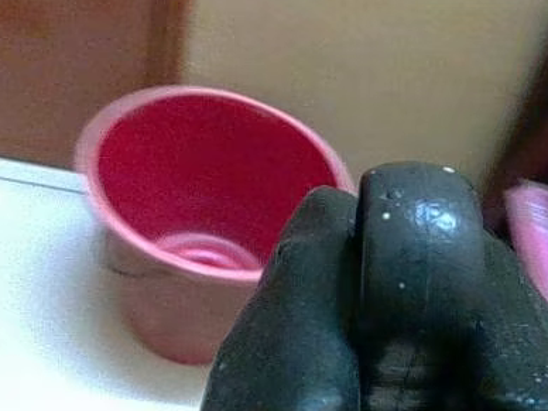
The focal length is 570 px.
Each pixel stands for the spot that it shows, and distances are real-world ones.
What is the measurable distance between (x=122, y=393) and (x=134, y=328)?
0.086 metres

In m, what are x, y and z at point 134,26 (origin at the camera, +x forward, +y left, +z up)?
(0.773, 0.181, 0.237)

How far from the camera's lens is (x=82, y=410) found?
78.4cm

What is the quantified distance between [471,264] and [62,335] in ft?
2.806

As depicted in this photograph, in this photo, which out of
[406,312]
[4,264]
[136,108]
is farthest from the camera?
[4,264]

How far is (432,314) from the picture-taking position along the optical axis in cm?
6.1

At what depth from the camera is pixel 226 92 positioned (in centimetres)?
77.4

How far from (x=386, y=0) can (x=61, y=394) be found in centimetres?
65.8

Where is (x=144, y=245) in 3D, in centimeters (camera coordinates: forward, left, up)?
(61.2, 13.1, -4.0)

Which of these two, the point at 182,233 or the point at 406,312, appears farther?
the point at 182,233

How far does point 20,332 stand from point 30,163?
11.54 inches

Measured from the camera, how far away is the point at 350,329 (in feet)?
0.204

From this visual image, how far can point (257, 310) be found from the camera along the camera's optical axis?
0.217ft

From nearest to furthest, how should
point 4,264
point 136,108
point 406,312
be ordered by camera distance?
point 406,312 → point 136,108 → point 4,264

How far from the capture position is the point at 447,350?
63 mm

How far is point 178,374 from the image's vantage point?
2.741 ft

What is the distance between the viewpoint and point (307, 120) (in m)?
0.864

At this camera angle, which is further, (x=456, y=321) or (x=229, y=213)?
(x=229, y=213)

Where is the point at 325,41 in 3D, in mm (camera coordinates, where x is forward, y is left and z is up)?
(757, -69, 219)

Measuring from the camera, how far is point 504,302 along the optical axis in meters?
0.064

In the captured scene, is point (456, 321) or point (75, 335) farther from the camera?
point (75, 335)
